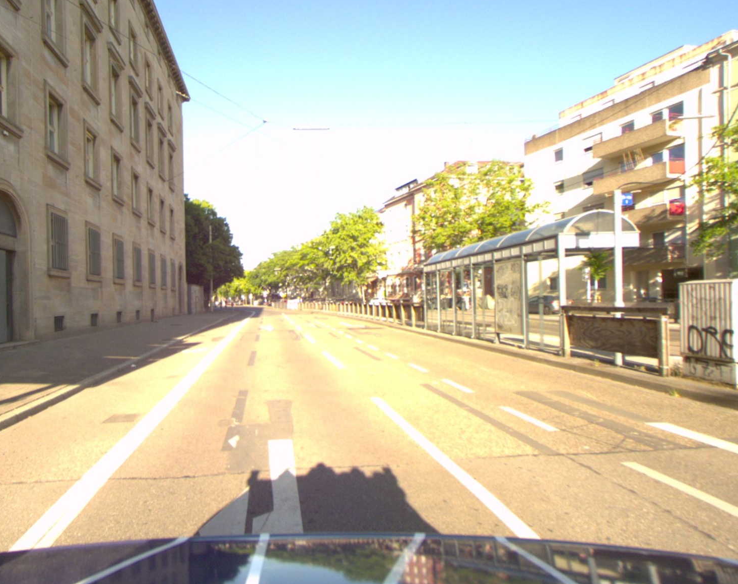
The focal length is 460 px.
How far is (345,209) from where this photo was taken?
225ft

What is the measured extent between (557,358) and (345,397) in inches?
221

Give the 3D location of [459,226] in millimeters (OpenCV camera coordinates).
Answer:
(7197, -5633, 42773)

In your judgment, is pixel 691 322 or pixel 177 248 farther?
pixel 177 248

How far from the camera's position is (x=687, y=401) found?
286 inches

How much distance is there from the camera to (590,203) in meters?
42.0

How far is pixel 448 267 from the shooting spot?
644 inches

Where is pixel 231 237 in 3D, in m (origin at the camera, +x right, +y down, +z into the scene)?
(-18.36, -7.17, 58.23)

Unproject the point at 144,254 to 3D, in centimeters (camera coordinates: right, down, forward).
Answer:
(-1346, -225, 2522)

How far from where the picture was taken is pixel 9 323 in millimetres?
11780

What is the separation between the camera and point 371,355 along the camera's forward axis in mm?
12769

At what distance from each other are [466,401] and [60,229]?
1472 centimetres

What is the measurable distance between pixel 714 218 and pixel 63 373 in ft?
105

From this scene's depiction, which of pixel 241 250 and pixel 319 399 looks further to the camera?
pixel 241 250

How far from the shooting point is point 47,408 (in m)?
6.14

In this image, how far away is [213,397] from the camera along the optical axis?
7.48m

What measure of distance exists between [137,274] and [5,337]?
1262 cm

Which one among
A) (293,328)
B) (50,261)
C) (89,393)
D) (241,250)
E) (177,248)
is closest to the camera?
(89,393)

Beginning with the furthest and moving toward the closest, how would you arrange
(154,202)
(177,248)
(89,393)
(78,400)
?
1. (177,248)
2. (154,202)
3. (89,393)
4. (78,400)

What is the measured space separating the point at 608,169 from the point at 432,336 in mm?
30540

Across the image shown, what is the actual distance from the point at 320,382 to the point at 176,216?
30.6m

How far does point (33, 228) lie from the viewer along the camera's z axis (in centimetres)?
1254

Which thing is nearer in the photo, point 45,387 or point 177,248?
point 45,387
